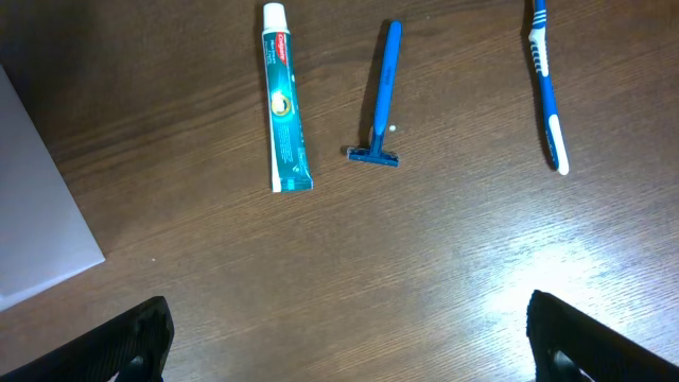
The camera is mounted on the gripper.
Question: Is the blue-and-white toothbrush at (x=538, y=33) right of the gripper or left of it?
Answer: right

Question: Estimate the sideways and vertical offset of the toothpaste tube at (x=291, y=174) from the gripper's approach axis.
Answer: left: 1.5 inches, then down: 1.4 inches

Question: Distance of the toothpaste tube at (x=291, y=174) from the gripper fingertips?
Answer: 7.8 inches

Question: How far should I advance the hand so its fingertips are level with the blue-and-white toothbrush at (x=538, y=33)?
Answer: 8.9 inches

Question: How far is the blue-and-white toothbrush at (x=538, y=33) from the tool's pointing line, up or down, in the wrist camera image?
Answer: up: 2.8 inches

